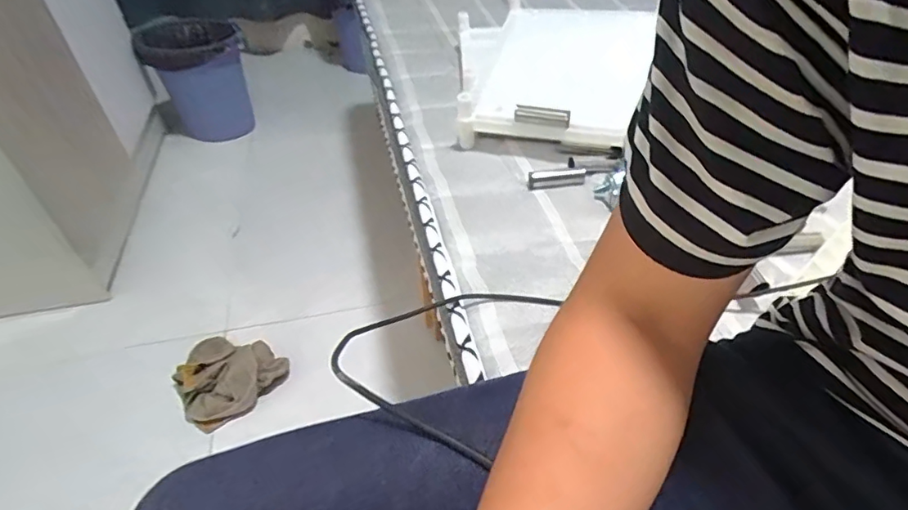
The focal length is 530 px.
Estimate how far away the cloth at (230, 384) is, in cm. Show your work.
Endpoints: (185, 419), (268, 345)
Real size ≈ 19.2 cm
Size in pixels = √((268 - 185)² + (419 - 345)²) = 111 px
Distance from the camera = focal length · real size / size in pixels = 530 · 19.2 / 111 = 91.7 cm
